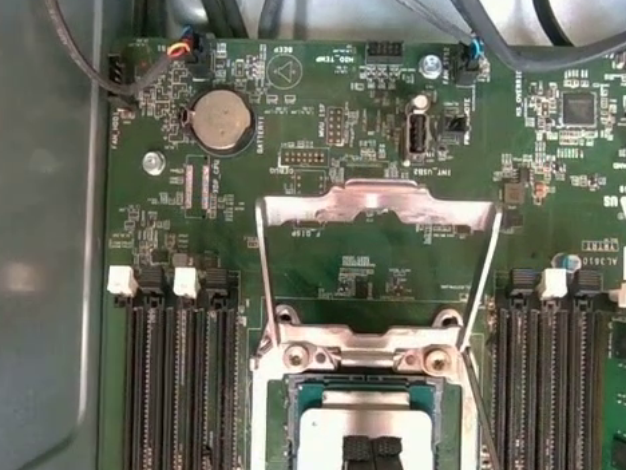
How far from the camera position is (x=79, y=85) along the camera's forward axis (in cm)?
17.3

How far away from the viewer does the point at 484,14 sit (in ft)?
0.49

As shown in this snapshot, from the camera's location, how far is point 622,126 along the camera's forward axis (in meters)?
0.18

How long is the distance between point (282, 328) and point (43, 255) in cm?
7.4

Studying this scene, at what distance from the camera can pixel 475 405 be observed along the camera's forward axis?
0.566 feet

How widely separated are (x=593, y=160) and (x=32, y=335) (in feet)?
0.60

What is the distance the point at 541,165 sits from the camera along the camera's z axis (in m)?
0.18

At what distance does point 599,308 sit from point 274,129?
12.4 centimetres

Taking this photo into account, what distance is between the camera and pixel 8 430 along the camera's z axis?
138 millimetres

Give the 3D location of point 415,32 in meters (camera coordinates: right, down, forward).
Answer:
(0.038, -0.075, 0.197)

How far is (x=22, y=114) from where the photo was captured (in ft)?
0.47

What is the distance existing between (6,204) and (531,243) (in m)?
0.16

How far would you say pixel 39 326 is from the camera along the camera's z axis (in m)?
0.15

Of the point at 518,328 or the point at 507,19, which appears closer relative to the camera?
the point at 518,328

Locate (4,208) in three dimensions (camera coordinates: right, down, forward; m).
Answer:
(-0.077, -0.007, 0.137)

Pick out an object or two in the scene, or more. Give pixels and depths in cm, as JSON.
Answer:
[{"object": "thin locking lever", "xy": [486, 426], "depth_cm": 17.2}, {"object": "cpu cover", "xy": [379, 201], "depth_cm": 17.3}]

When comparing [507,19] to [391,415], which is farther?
[507,19]
